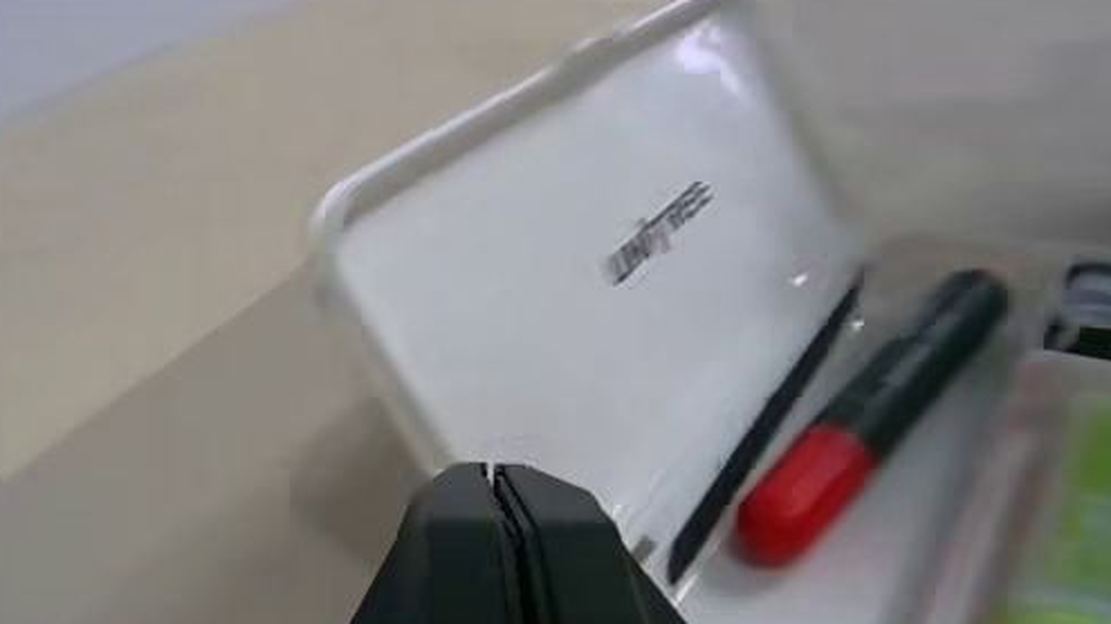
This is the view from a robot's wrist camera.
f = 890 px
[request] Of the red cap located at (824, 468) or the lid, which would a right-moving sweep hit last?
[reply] The red cap
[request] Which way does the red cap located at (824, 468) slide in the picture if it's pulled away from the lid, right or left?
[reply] Right
